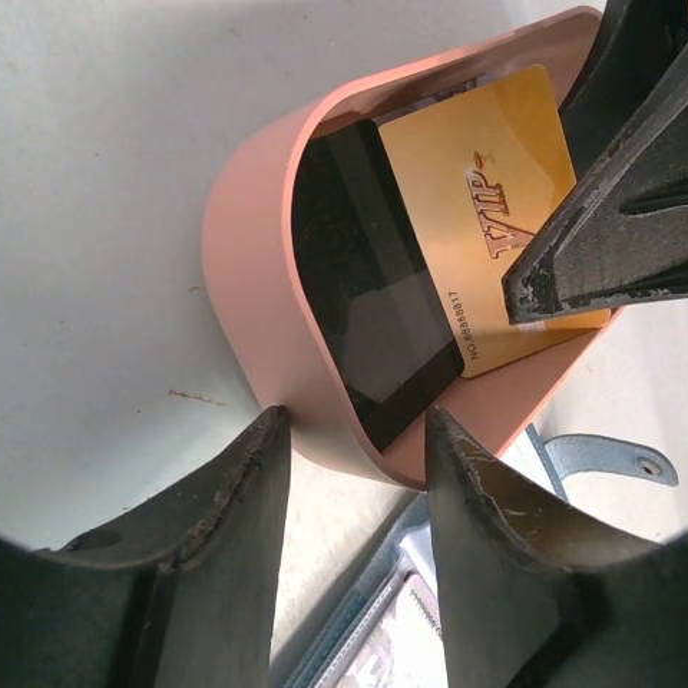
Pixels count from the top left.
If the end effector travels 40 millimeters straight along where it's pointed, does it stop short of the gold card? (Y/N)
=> Y
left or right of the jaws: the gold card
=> right
